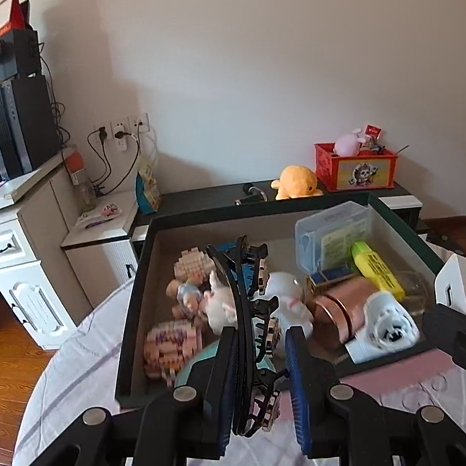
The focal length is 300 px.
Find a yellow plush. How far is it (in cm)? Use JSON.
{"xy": [295, 181], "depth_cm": 111.3}
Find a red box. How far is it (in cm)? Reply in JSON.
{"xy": [356, 167], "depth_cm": 119.1}
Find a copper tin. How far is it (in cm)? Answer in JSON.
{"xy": [339, 311], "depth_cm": 22.7}
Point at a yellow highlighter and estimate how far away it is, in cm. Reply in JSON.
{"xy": [378, 267], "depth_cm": 26.9}
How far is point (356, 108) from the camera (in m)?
1.239
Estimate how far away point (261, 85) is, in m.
1.131
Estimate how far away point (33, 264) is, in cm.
82.9
